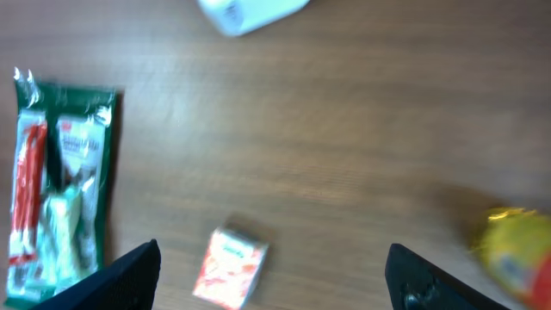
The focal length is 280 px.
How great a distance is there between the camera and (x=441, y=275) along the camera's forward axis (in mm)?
70

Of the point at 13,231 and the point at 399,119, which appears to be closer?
the point at 399,119

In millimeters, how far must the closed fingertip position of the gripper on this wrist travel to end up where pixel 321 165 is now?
188

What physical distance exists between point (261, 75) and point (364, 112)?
107 millimetres

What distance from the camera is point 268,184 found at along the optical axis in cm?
28.8

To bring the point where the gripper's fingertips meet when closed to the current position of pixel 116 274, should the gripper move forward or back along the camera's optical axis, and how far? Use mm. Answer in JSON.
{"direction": "back", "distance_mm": 25}

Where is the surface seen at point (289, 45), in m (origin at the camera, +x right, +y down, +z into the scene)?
(0.016, -0.106, 0.271)

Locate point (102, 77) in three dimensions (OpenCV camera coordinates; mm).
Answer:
(-195, -88, 316)

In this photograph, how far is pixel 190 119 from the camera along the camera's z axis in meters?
0.299

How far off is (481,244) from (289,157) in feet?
0.623

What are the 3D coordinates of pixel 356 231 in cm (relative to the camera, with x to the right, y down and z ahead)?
(8.3, 7.6, 27.4)

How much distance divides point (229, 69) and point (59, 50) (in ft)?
0.698

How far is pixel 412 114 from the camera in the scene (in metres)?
0.254

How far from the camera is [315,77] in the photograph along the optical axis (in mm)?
268

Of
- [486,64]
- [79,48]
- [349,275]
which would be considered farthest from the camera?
[79,48]

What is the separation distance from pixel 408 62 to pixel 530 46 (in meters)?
0.095

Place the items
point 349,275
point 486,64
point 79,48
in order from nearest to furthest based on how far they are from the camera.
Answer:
point 486,64 < point 349,275 < point 79,48

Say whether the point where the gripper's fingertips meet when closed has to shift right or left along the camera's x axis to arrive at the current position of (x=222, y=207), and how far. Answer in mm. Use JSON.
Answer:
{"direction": "left", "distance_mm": 54}

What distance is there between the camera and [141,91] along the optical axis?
0.308m

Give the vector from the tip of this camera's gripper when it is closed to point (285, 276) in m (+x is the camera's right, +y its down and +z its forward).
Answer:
(0.013, 0.095, 0.199)

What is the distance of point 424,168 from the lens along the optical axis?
0.840 ft

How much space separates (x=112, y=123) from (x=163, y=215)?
120mm

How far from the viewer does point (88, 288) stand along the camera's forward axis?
6.2cm

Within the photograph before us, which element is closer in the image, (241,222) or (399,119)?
(399,119)

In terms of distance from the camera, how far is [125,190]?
0.324 m

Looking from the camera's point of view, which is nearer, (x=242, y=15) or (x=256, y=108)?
(x=242, y=15)

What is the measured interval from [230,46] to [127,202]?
0.212 m
